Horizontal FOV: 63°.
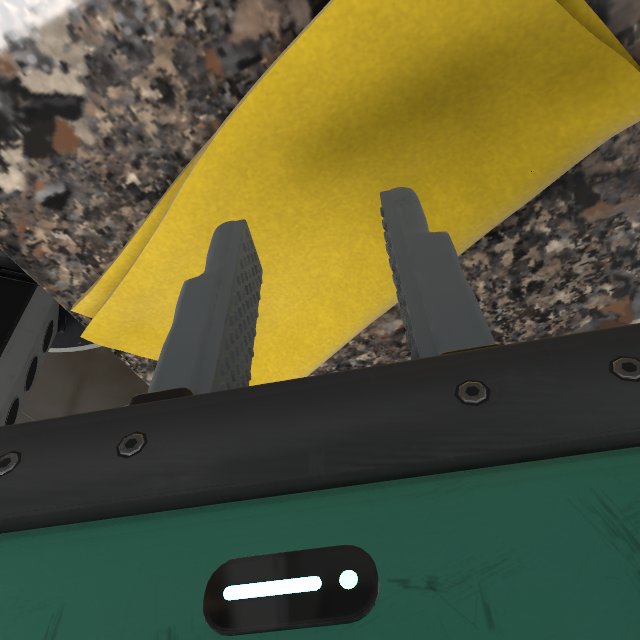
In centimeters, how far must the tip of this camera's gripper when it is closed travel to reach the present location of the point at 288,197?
6.0

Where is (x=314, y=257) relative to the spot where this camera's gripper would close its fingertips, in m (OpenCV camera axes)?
(-0.002, -0.001, 0.075)

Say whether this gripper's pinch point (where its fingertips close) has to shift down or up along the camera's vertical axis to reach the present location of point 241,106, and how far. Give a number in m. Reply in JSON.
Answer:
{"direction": "up", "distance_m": 0.050}

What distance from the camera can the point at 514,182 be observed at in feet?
0.669

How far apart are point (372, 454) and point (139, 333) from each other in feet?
0.710

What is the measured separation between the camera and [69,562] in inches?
2.50

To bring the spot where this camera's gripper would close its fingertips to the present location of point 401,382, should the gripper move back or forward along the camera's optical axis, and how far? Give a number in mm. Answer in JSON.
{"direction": "back", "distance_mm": 87}

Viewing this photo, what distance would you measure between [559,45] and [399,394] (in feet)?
0.547

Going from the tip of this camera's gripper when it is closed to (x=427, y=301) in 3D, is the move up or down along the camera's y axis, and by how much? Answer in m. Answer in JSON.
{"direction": "down", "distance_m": 0.024}

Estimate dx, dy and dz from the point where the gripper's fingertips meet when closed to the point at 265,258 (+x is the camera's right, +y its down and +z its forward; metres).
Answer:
(-0.024, -0.001, 0.073)

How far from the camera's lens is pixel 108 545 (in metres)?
0.064

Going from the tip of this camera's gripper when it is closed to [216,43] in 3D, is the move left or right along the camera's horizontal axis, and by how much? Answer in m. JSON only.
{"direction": "left", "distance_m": 0.036}

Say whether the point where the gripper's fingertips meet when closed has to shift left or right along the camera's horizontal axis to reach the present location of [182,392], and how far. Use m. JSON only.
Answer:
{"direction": "left", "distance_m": 0.026}

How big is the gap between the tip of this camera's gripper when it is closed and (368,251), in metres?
0.075

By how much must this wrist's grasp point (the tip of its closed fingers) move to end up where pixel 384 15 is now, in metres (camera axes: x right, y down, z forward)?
(0.022, -0.073, 0.009)

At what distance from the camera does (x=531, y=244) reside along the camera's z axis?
25.2cm

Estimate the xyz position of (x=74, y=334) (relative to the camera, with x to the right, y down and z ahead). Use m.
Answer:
(-0.536, 0.032, 1.131)

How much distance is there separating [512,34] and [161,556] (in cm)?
19.2

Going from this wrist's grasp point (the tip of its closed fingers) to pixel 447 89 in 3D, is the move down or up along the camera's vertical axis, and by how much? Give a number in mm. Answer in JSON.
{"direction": "up", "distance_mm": 57}

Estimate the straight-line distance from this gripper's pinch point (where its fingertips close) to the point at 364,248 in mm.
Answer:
74
